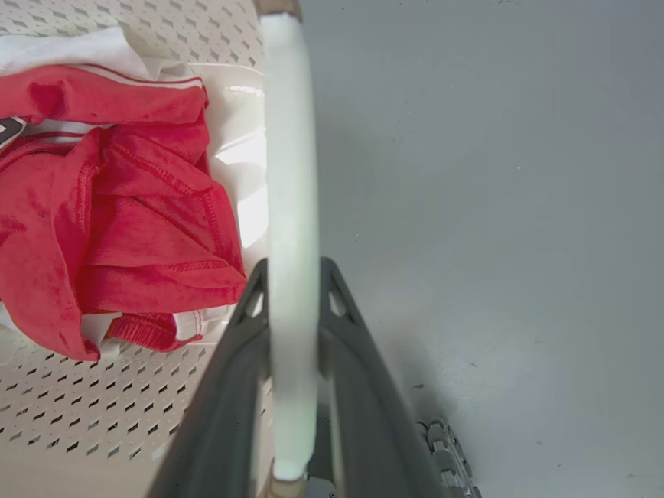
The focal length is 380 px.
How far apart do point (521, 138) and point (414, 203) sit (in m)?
0.131

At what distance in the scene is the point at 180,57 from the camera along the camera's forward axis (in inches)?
9.12

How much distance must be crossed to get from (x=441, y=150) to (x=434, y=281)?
0.505 ft

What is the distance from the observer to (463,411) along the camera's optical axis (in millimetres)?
494

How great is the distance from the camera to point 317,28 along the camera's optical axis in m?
0.434

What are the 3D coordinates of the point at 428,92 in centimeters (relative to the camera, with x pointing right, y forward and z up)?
(10.6, 43.8, 17.6)

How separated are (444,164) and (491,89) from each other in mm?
91

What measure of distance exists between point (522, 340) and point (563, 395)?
0.084 metres

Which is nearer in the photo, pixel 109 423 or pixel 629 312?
pixel 109 423

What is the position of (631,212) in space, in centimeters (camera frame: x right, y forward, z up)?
(32.1, 43.7, 4.0)

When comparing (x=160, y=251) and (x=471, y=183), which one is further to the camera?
(x=471, y=183)

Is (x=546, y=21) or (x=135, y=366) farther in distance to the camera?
(x=546, y=21)

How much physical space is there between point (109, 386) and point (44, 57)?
205mm

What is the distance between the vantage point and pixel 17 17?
0.647 feet

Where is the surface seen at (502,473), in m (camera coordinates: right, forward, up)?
(0.215, 0.501, -0.285)

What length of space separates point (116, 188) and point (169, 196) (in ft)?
0.107

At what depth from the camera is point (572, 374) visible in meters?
0.473

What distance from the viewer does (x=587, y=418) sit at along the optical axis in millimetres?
479

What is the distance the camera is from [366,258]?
477 millimetres

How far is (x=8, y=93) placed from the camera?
19.5 cm

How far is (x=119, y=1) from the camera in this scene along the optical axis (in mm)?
199
